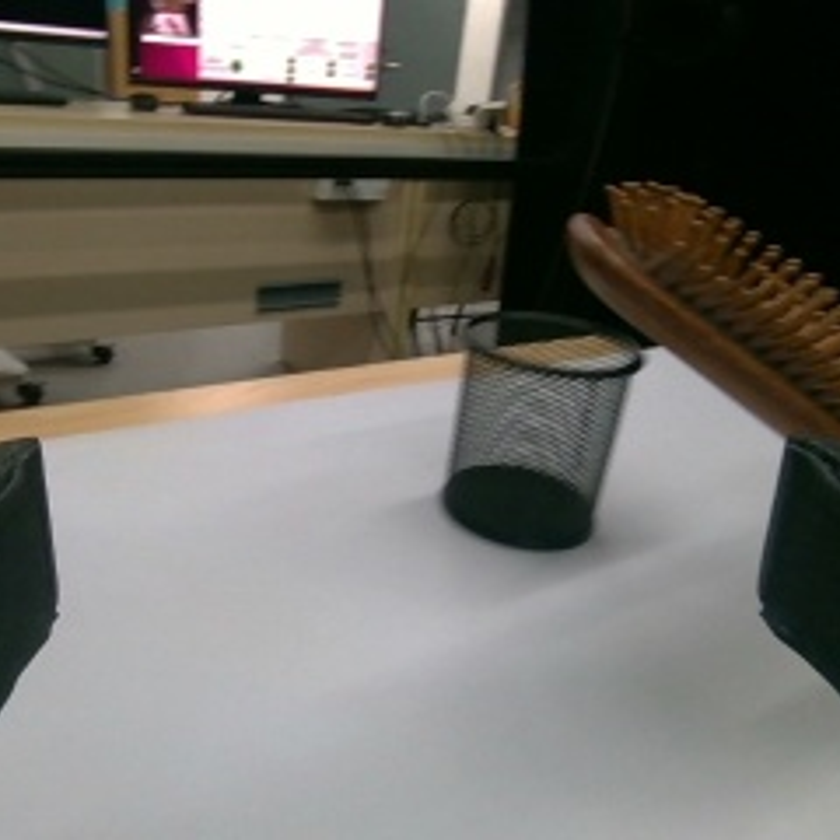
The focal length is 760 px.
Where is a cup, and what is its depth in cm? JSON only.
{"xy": [526, 502], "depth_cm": 37.2}
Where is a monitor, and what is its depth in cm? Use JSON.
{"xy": [243, 47], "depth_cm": 174.2}
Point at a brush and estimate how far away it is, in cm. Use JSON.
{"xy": [789, 341], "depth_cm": 24.6}
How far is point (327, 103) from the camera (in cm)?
186.9
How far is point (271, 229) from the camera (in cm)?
160.7
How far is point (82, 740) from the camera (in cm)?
25.3
